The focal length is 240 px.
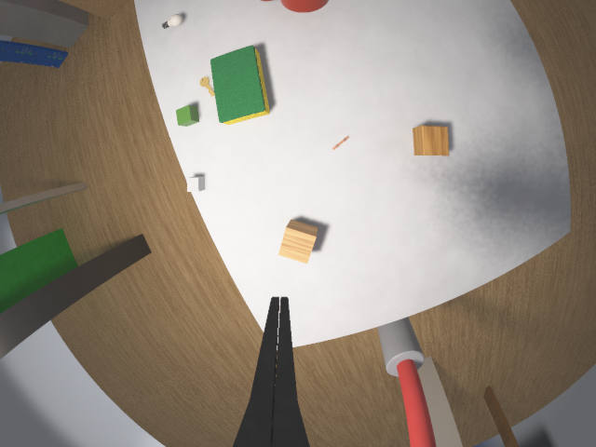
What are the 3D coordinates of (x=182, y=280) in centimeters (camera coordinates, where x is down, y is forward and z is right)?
(34.7, 130.2, -69.6)

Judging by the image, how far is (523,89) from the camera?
0.844ft

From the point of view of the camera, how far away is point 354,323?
1.411 feet

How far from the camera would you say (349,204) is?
37.0 centimetres

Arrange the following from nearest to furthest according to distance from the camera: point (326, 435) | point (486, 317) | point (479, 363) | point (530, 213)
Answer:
point (530, 213)
point (486, 317)
point (479, 363)
point (326, 435)

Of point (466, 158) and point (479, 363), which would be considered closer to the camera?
point (466, 158)

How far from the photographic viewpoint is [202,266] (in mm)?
1251

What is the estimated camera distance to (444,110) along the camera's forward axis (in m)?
0.305

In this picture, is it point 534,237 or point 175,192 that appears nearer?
point 534,237

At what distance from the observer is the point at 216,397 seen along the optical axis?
5.408 feet

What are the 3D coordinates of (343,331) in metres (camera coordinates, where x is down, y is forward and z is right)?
(0.215, 0.438, 0.090)

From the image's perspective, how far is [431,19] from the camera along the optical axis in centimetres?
25.7

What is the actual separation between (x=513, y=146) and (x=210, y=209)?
0.573 m

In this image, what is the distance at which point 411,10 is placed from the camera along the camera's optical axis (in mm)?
259

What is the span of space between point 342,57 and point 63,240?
8.059 ft

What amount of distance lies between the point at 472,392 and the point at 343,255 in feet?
7.412

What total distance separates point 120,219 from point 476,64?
178.8 cm
